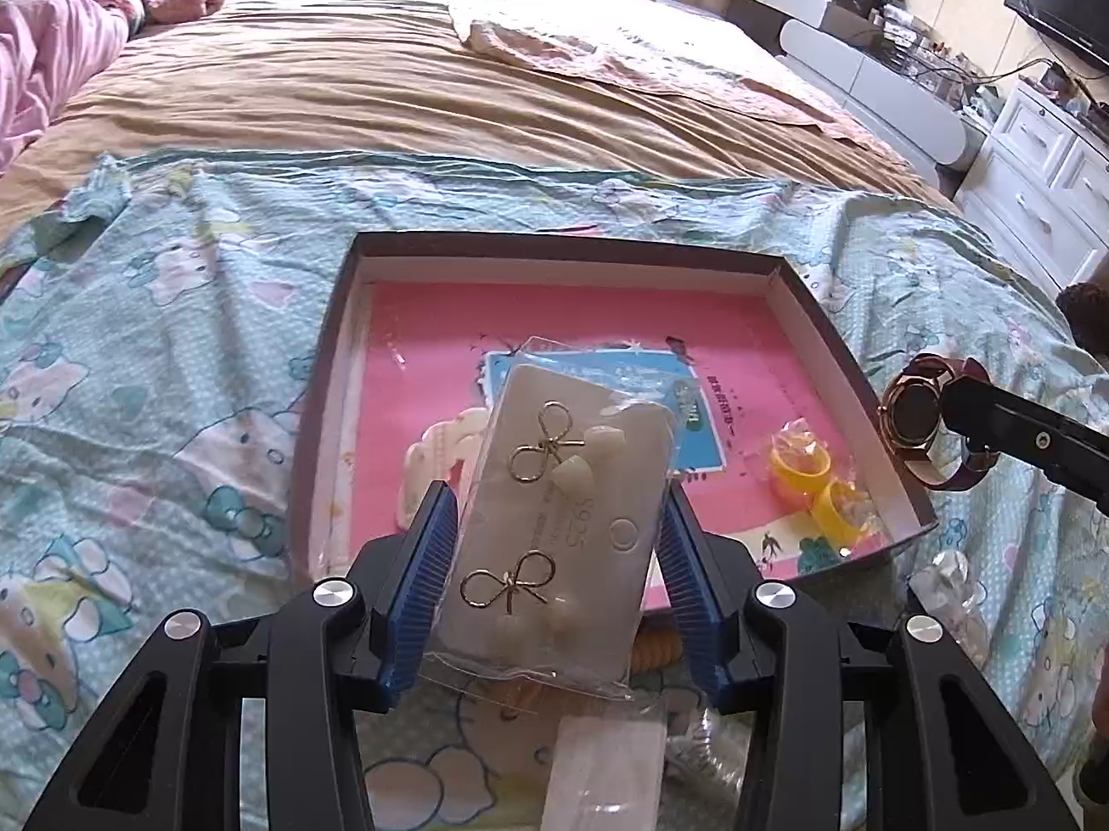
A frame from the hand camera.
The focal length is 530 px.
the card depth from viewpoint: 10.2 centimeters
the shallow brown box-the cream hair clip closer to camera: the cream hair clip
farther from camera (the Hello Kitty sheet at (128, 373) vs the white packet): the Hello Kitty sheet
